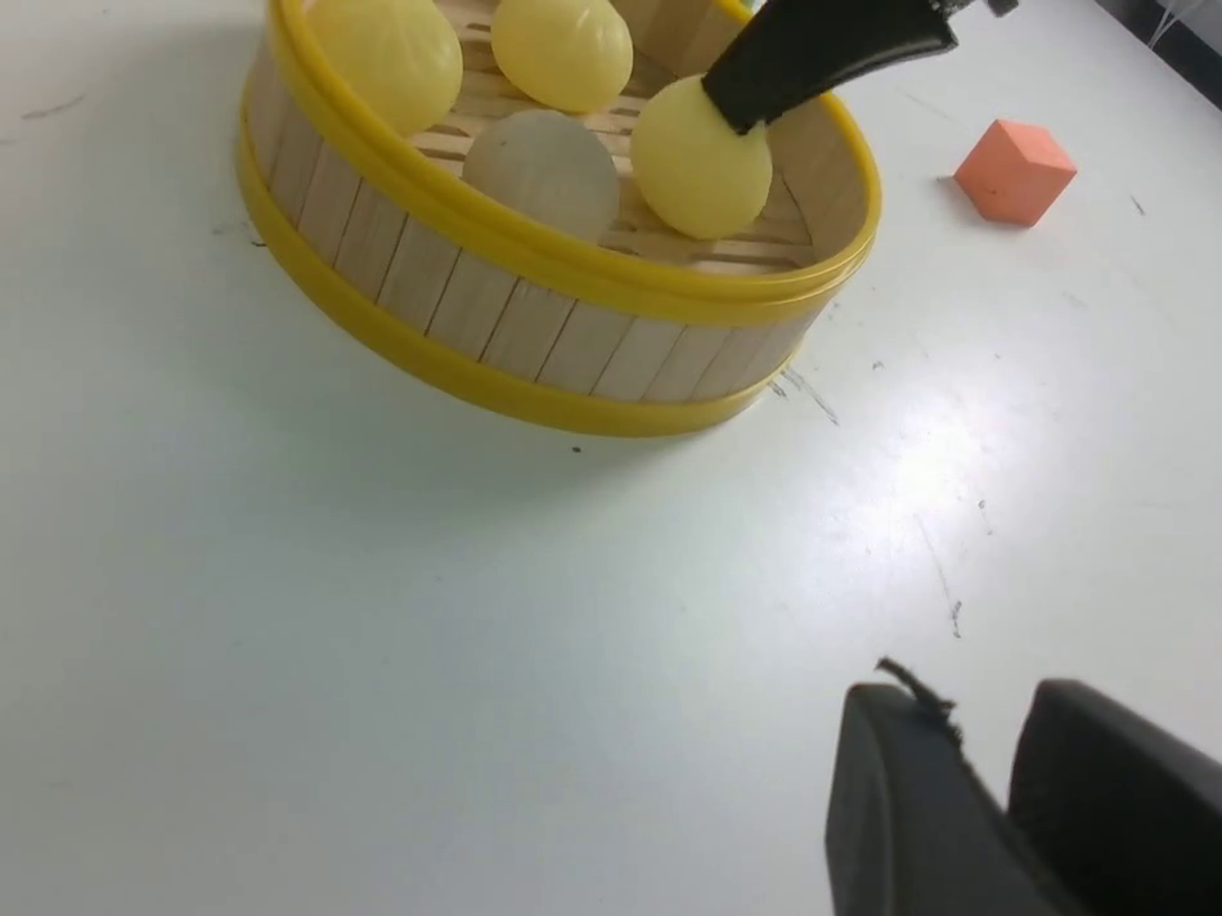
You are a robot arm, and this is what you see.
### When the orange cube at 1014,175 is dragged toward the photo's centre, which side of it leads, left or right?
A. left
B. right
A

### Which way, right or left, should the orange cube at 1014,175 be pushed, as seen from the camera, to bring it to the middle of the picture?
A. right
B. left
B

